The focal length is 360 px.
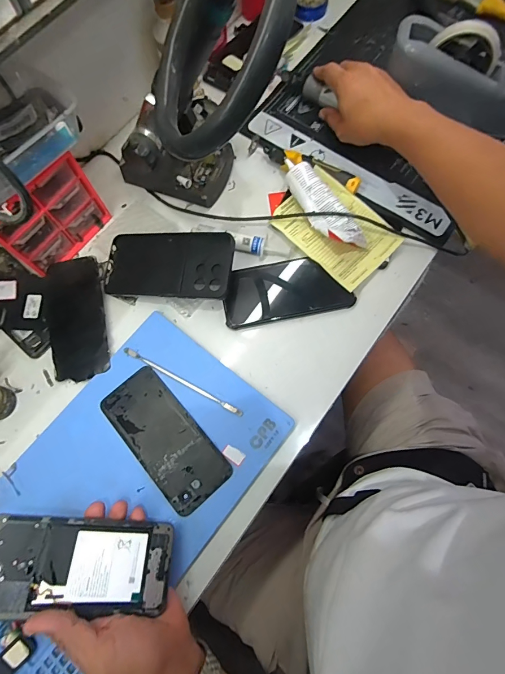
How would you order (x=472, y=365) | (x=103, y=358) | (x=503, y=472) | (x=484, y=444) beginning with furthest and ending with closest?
(x=472, y=365)
(x=484, y=444)
(x=503, y=472)
(x=103, y=358)

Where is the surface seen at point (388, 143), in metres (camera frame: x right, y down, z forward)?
(0.167, -0.238, 0.446)

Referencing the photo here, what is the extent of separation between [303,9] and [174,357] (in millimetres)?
622

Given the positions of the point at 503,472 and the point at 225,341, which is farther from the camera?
the point at 503,472

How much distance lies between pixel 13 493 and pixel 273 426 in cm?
29.1

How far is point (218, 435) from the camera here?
410 millimetres

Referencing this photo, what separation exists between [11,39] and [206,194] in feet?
0.85

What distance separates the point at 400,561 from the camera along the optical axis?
33.2 centimetres

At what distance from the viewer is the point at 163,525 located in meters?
0.37

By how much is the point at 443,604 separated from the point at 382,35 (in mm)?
765

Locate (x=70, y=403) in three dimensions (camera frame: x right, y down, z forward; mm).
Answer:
(-215, 78, 428)

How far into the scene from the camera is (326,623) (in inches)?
13.18

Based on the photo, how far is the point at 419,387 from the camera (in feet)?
2.04

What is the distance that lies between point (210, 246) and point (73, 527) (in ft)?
1.05

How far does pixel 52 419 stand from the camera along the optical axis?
428 mm

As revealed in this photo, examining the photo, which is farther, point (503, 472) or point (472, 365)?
point (472, 365)

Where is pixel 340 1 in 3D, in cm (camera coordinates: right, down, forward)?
(14.8, -56.4, 61.2)

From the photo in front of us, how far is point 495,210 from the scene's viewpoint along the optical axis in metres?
0.37

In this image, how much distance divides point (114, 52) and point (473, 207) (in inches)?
20.41

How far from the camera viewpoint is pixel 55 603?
30.6 cm

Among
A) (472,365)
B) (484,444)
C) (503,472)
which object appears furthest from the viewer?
(472,365)

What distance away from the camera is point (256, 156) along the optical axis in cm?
52.8
